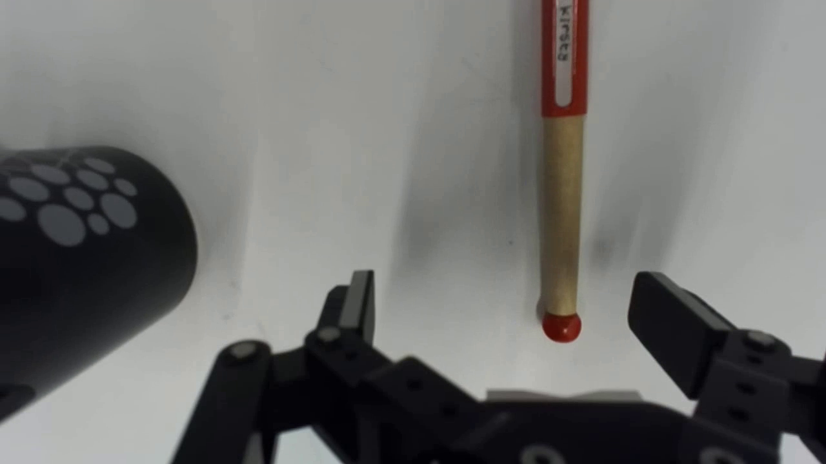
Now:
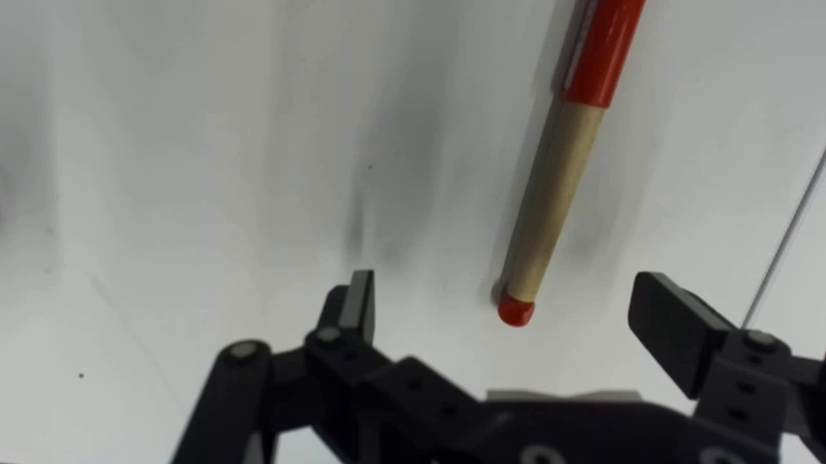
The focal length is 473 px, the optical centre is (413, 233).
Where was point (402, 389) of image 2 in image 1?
on the gripper
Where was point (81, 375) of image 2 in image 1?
hidden
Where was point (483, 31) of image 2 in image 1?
[618, 125]
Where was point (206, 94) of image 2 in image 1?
[372, 176]
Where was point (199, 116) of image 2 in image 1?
[364, 194]
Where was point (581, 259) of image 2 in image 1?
hidden
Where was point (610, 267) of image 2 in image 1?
hidden
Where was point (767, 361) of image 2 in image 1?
on the gripper
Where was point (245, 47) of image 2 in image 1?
[408, 139]
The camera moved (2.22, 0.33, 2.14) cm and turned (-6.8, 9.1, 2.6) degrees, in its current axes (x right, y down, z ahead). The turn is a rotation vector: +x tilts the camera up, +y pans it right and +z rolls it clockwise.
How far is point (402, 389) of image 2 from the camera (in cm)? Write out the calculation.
Match in image 1: it moves with the camera, so can't triangulate
Depth ≈ 9.0 cm
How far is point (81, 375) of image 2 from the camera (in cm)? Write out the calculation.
Match in image 1: hidden, so can't triangulate
Depth ≈ 19.3 cm
